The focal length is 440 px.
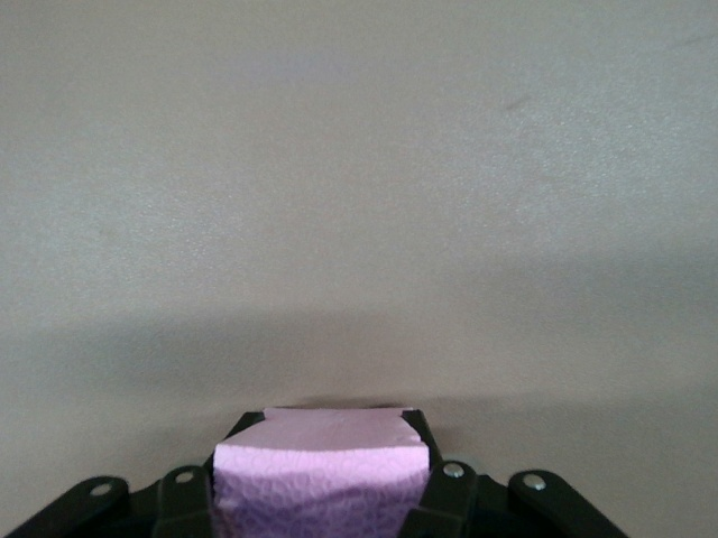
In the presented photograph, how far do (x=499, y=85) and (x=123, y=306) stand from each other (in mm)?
176

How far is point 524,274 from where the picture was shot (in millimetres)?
167

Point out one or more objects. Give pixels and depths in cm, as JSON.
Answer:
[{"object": "pink block", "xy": [321, 462], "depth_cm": 10.9}]

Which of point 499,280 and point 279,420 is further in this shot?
point 499,280

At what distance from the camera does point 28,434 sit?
0.187 metres

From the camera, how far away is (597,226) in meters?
0.164

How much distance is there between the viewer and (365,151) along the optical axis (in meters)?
0.170

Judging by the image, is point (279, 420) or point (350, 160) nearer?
point (279, 420)

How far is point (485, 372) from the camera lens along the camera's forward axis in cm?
16.9

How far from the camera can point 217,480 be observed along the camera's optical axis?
0.118 m

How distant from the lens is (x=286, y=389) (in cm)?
17.6

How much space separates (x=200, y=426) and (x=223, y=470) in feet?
0.228

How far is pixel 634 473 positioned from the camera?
0.546 ft

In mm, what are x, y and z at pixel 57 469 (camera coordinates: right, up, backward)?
(-132, -86, -186)

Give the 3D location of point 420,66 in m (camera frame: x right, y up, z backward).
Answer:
(0.023, 0.079, -0.167)

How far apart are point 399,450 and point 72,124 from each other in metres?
0.183

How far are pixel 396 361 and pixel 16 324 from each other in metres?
0.164
